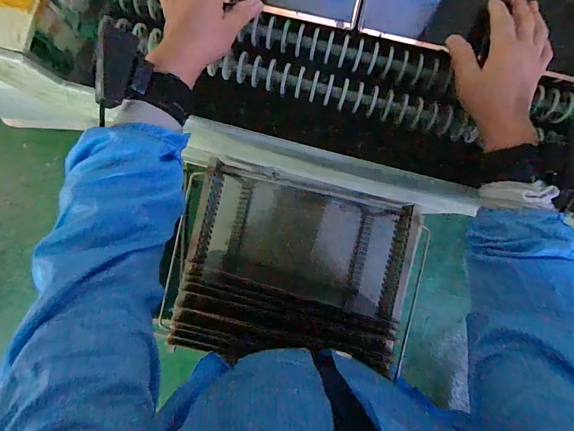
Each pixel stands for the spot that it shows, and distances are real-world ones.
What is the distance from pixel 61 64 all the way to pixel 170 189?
10.81 inches

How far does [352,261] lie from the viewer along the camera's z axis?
37.01 inches

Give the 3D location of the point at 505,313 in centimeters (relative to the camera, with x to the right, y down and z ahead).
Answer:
(21.9, 9.9, 34.3)

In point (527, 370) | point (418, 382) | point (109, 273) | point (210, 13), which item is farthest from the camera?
point (418, 382)

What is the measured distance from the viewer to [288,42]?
1.489 feet

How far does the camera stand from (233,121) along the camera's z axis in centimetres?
47.7

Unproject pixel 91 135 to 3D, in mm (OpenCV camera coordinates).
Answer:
(-182, -74, 318)

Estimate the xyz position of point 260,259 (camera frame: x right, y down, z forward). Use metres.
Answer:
(-0.073, 0.122, 0.948)

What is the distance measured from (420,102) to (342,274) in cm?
59.3

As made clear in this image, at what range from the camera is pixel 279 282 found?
37.46 inches

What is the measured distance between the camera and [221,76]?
45.9cm

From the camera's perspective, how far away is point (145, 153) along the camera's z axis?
335mm

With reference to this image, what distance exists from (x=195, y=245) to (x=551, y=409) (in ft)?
1.979

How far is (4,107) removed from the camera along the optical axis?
140.0 cm

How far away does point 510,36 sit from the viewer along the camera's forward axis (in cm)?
38.4

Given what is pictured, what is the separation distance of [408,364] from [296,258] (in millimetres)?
380

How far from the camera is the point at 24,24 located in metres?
0.389

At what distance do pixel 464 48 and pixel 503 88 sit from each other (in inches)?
2.83

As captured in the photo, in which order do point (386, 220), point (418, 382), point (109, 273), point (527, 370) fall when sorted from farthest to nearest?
point (386, 220) > point (418, 382) > point (527, 370) > point (109, 273)

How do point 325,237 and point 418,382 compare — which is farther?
point 325,237

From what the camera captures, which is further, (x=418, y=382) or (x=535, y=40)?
(x=418, y=382)

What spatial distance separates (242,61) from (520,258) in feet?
1.304

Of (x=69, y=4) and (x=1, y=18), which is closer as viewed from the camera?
(x=1, y=18)
